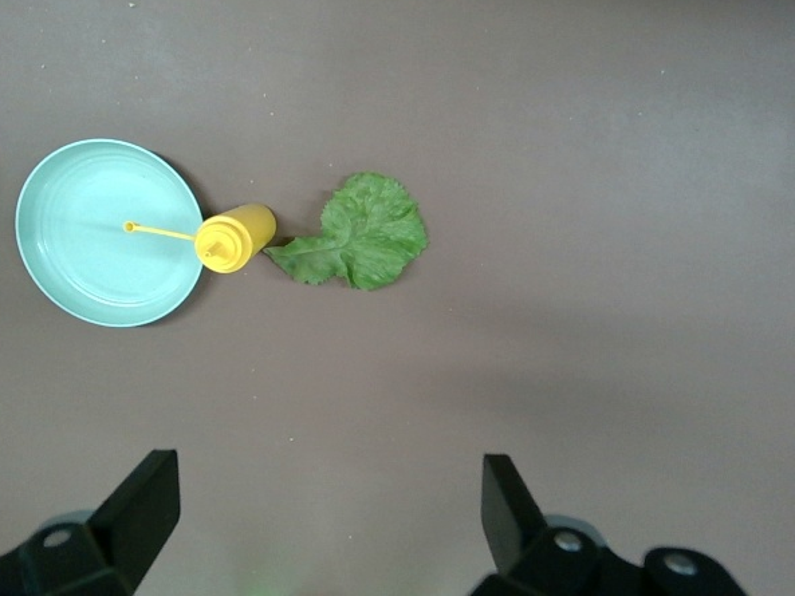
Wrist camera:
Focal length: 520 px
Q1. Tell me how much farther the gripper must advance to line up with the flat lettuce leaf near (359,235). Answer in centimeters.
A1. 39.5 centimeters

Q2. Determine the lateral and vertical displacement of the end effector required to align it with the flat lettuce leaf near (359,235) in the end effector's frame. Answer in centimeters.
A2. right by 0.5 centimeters, up by 5.9 centimeters

